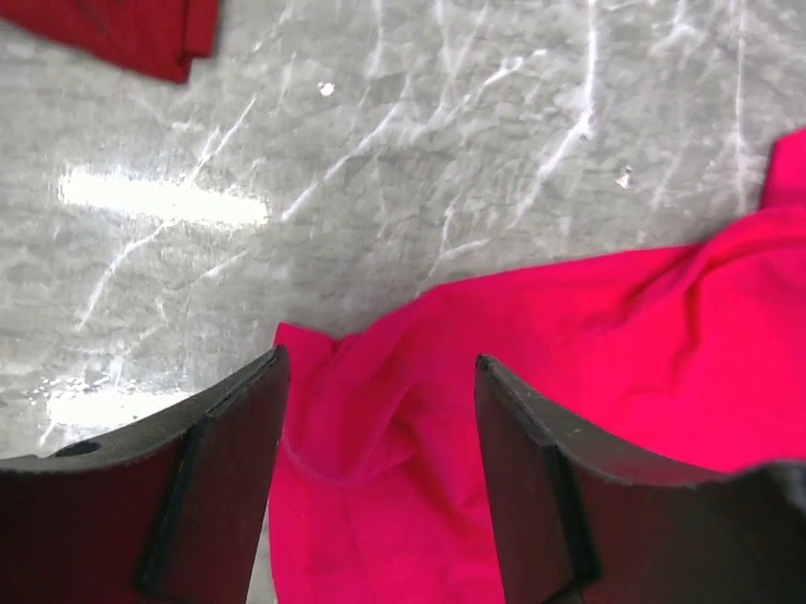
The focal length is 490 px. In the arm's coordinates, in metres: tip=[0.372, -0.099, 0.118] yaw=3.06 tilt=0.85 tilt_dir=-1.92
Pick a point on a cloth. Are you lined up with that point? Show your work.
Cloth: pixel (673, 346)
Going straight down, the gripper lands at: (329, 326)
Offset right in the picture ≈ 0.210 m
Offset up in the picture ≈ -0.017 m
Picture right, in the arm's axes = (cos(yaw), sin(yaw)) = (cos(3.06), sin(3.06)) = (-0.997, 0.082)
Picture up, in the arm's axes = (-sin(yaw), cos(yaw)) = (-0.082, -0.997)
Move = offset right × picture right + offset up × picture up = 0.210 × (-0.997, 0.082) + (-0.017) × (-0.082, -0.997) = (-0.208, 0.034) m
Goal = tip + move = (0.372, -0.099) + (-0.208, 0.034) = (0.164, -0.065) m
Distance to move = √((-0.208)² + 0.034²) = 0.211 m
Lined up (within 0.02 m)? 0.211 ≥ 0.02, so no
